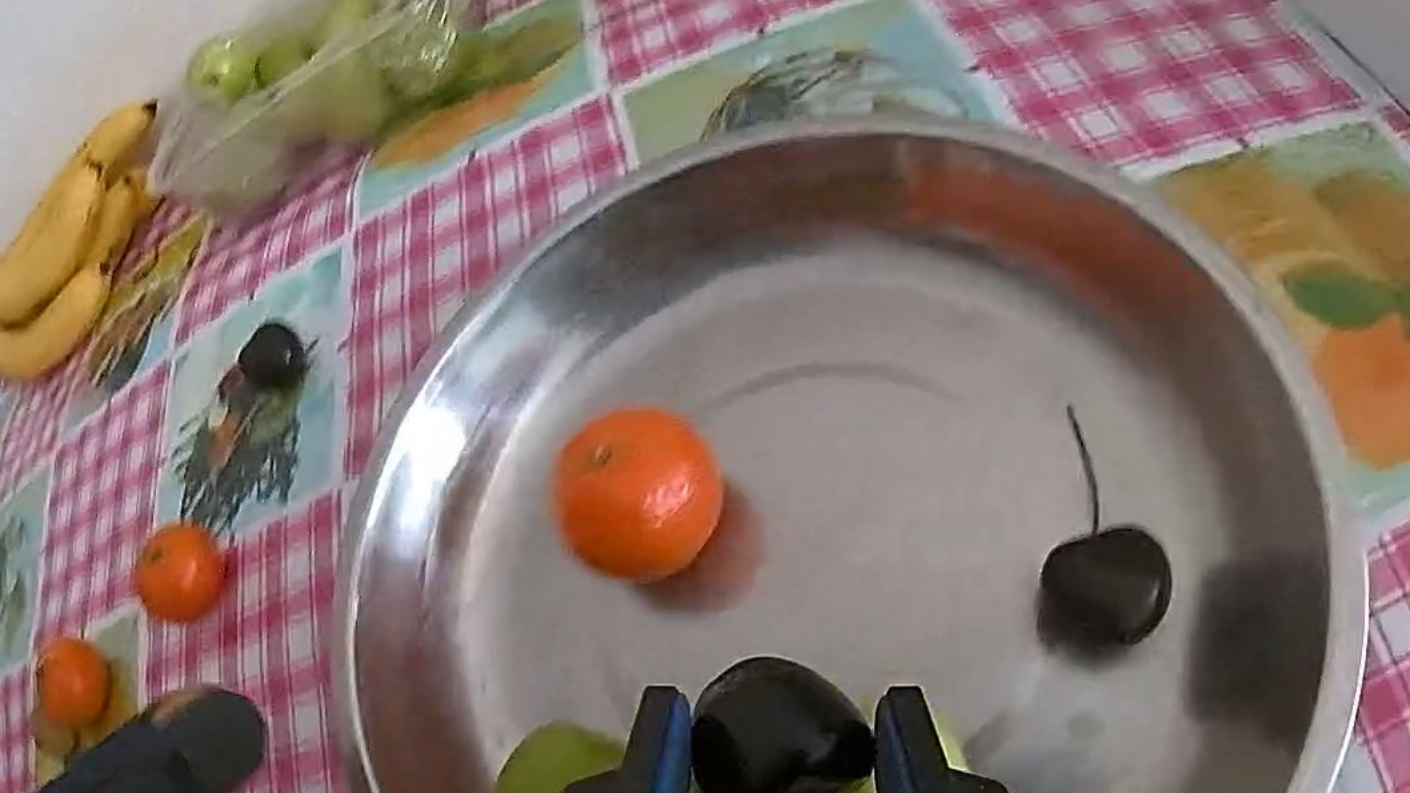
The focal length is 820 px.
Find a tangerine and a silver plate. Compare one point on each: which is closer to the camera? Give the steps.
Tangerine: pixel (640, 491), depth: about 17.7 cm
Silver plate: pixel (877, 316), depth: about 21.3 cm
Comparison: 17.7 < 21.3
Closer: tangerine
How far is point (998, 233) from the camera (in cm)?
19.8
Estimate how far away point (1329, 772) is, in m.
0.115
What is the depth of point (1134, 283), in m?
0.177
